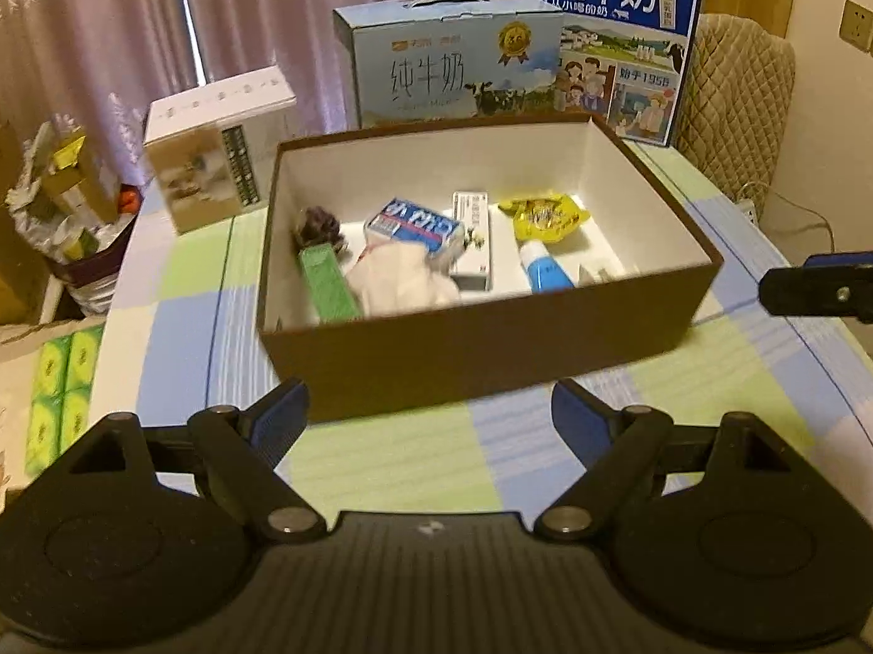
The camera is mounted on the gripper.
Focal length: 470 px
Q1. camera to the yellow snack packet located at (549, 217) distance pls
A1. Approximately 19 in.

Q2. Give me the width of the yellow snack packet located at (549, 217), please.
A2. Approximately 3 in.

